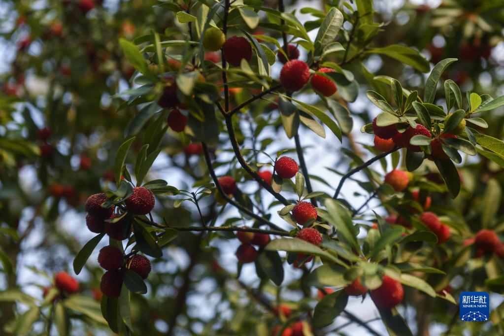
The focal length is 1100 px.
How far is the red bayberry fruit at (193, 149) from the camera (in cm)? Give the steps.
Endpoints: (183, 149), (202, 149)
Actual size ~ 2.8 cm
Size in pixels = 202 - 183 = 19 px
Distance from the camera = focal length * actual size / size in pixels = 1100 * 2.8 / 19 = 162.1 cm
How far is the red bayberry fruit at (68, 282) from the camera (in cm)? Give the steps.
Endpoints: (54, 283), (79, 283)
Actual size ~ 2.7 cm
Size in pixels = 79 - 54 = 25 px
Distance from the camera = focal length * actual size / size in pixels = 1100 * 2.7 / 25 = 118.8 cm
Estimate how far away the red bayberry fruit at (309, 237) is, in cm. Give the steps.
Endpoints: (298, 232), (322, 242)
Actual size ~ 2.0 cm
Size in pixels = sqrt((322 - 298)**2 + (242 - 232)**2) = 26 px
Distance from the camera = focal length * actual size / size in pixels = 1100 * 2.0 / 26 = 84.6 cm
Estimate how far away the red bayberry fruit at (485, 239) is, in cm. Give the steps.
Endpoints: (473, 241), (500, 241)
Actual size ~ 2.7 cm
Size in pixels = 500 - 473 = 27 px
Distance from the camera = focal length * actual size / size in pixels = 1100 * 2.7 / 27 = 110.0 cm
